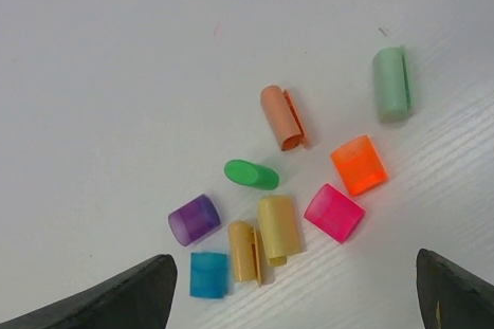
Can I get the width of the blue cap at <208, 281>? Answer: 25mm
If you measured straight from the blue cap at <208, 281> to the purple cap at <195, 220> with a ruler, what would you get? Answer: 43mm
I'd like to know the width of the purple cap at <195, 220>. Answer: 34mm
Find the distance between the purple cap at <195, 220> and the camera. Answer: 288mm
